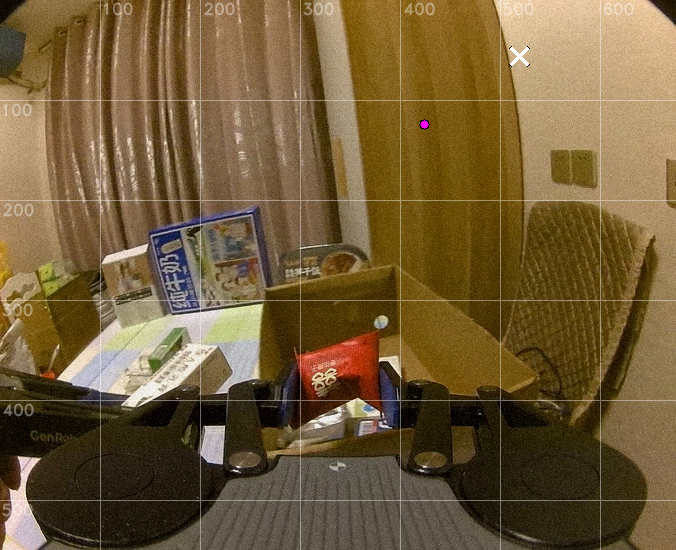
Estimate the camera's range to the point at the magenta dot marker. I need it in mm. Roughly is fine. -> 720
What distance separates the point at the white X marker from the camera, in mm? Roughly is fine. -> 599
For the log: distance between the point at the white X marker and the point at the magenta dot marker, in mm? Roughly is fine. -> 397
